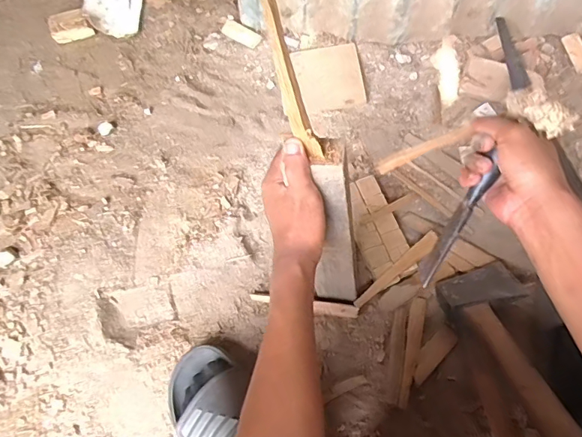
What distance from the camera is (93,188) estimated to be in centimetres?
70.4

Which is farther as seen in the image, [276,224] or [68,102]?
[68,102]

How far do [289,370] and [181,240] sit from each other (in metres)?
0.398

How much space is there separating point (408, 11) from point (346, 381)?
575 millimetres

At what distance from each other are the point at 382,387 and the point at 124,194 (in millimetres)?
469

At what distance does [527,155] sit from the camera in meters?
0.358

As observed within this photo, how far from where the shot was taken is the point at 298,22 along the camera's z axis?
769mm

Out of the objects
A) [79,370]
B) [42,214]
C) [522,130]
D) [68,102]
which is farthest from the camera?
[68,102]

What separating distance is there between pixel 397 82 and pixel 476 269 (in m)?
0.346

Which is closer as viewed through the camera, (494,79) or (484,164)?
(484,164)

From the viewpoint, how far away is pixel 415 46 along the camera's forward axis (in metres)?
0.787

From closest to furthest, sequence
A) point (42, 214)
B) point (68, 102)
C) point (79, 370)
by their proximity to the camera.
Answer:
point (79, 370) < point (42, 214) < point (68, 102)

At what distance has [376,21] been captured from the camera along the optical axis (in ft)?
2.472

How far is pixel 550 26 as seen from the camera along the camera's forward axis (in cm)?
75.9

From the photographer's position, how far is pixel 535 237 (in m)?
0.349

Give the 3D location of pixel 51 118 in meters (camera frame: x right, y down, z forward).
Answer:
(-0.391, -0.163, 0.757)

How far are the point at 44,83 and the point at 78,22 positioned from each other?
0.395 ft

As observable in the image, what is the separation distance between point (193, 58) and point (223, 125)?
0.149m

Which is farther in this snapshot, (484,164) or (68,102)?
(68,102)

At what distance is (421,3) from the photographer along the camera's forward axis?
0.716m

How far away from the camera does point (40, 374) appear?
0.613 m

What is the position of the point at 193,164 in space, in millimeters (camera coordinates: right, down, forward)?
(-154, -86, 723)

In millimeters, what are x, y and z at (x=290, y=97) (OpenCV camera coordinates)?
(0, -87, 329)
